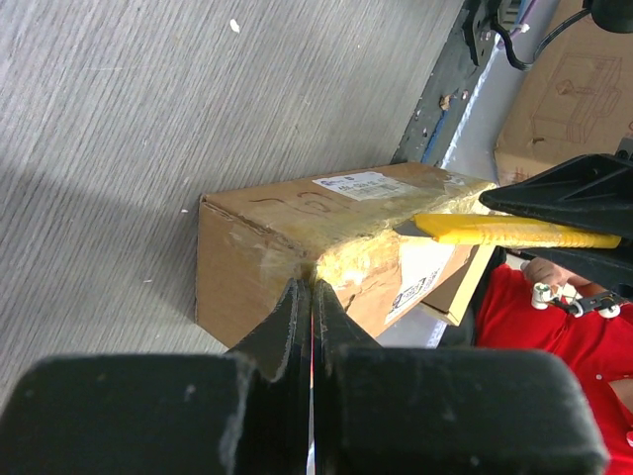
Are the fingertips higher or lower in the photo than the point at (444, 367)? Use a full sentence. The fingertips are higher in the photo.
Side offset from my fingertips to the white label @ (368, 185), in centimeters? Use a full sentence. The left/right displacement of the white label @ (368, 185) relative to the tool tip is 3.5 centimeters to the right.
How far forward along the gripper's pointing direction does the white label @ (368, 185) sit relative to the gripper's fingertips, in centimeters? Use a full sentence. The approach-axis offset between the TCP and the white label @ (368, 185) is 9.6 centimeters.
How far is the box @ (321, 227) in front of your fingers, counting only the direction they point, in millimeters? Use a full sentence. The gripper's remaining advance to be level with the box @ (321, 227) is 25 millimeters.
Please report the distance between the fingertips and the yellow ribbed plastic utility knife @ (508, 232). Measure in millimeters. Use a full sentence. The Euclidean distance from the gripper fingertips to the yellow ribbed plastic utility knife @ (508, 232) is 111 millimeters.
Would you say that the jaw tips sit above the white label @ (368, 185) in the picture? No.
